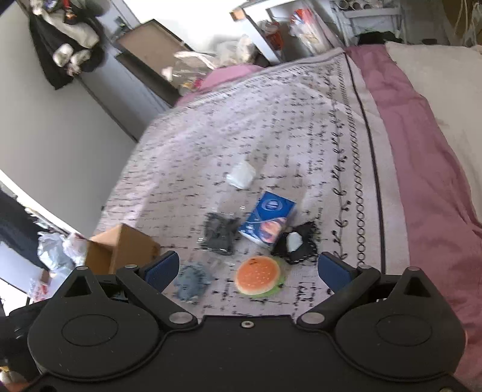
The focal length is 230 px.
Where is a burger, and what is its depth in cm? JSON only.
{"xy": [259, 279], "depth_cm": 25.1}
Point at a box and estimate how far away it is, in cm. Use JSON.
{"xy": [120, 250], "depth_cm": 31.7}
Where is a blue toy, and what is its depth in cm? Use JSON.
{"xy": [192, 280], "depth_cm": 30.3}
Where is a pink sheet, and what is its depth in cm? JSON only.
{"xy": [421, 169], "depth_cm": 23.4}
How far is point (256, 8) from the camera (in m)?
0.479
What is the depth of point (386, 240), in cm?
23.5
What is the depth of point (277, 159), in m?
0.380
